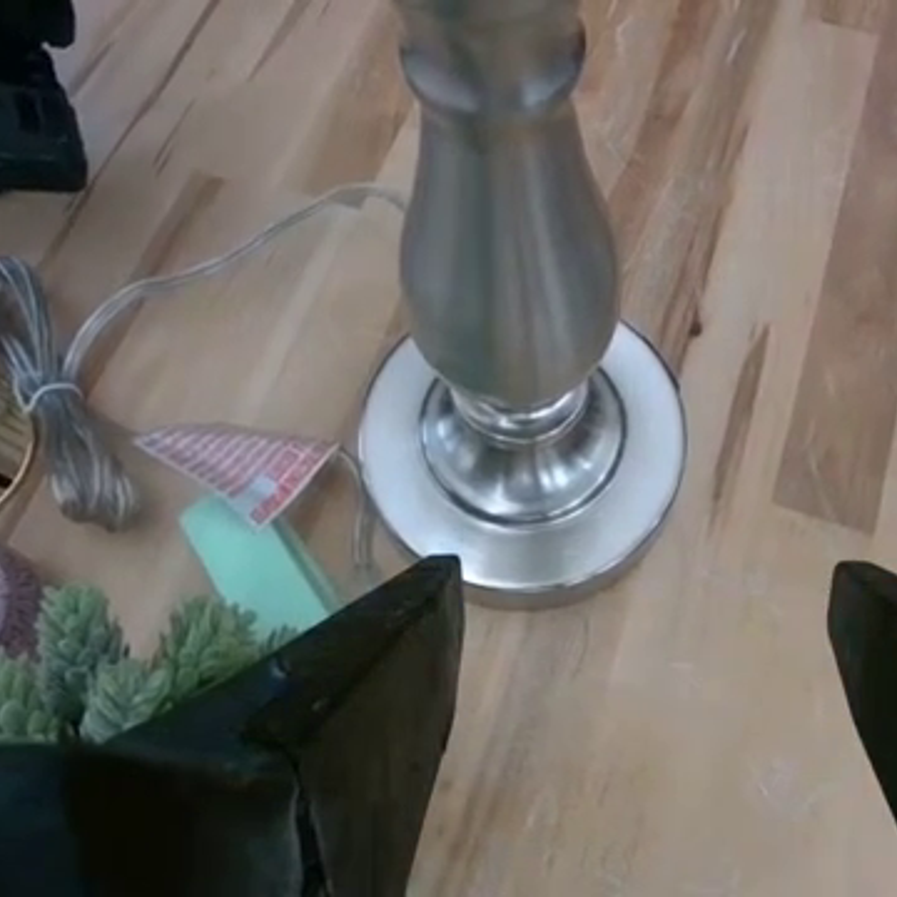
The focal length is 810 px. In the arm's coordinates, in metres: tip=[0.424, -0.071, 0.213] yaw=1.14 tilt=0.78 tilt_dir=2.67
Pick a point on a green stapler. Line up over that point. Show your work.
Green stapler: pixel (257, 561)
Going straight down, the gripper lands at: (562, 744)
Error right in the picture ≈ -0.122 m
Error up in the picture ≈ 0.068 m
Picture right, in the arm's axes = (cos(yaw), sin(yaw)) = (cos(1.14), sin(1.14)) = (0.418, 0.909)
Picture up, in the arm's axes = (-sin(yaw), cos(yaw)) = (-0.909, 0.418)
Move = error right × picture right + error up × picture up = -0.122 × (0.418, 0.909) + 0.068 × (-0.909, 0.418) = (-0.113, -0.082) m
Goal = tip + move = (0.424, -0.071) + (-0.113, -0.082) = (0.311, -0.153) m
Distance to move = √((-0.113)² + (-0.082)²) = 0.140 m
Lined up before the move (within 0.02 m)? 0.140 ≥ 0.02, so no
